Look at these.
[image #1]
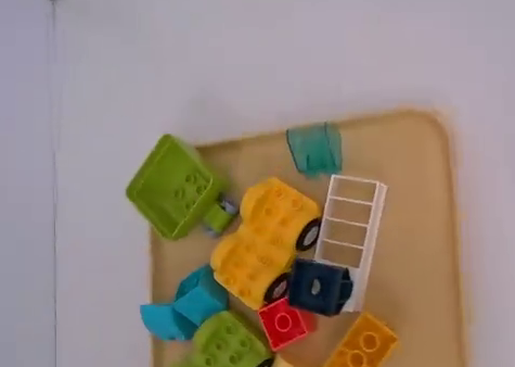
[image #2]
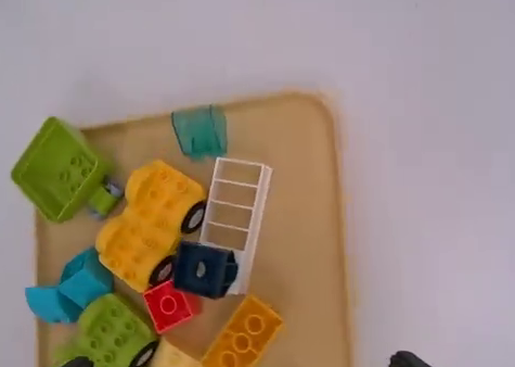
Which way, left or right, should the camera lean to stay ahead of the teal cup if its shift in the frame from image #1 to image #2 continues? left
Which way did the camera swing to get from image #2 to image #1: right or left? left
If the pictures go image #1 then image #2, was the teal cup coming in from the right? yes
